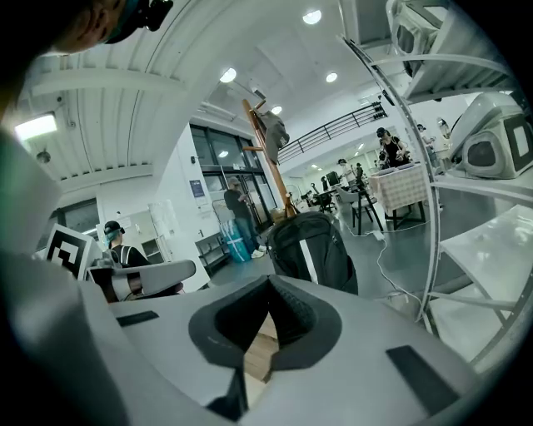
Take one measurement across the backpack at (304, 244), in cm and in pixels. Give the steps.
Real size ~ 29.3 cm
Opposite edges: (267, 235), (349, 256)
Size in the image = sqrt((349 - 267)**2 + (256 - 235)**2) = 85 px
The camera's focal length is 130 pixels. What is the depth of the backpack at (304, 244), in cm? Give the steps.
Depth = focal length * real size / size in the image = 130 * 29.3 / 85 = 44.8 cm
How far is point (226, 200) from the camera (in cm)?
238.3
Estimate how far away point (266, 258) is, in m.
2.29
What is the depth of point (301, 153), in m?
5.42
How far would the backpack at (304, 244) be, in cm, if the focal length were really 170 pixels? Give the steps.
Depth = focal length * real size / size in the image = 170 * 29.3 / 85 = 58.6 cm
